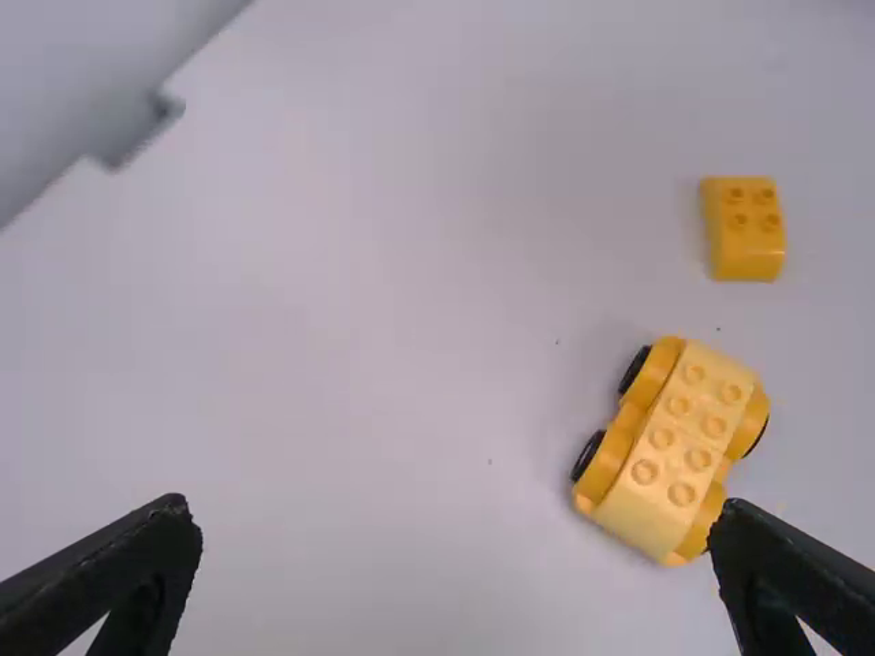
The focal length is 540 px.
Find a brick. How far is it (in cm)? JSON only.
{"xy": [745, 230], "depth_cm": 27.5}
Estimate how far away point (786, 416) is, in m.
0.26
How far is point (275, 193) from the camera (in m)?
0.32
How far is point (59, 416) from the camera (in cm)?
27.6
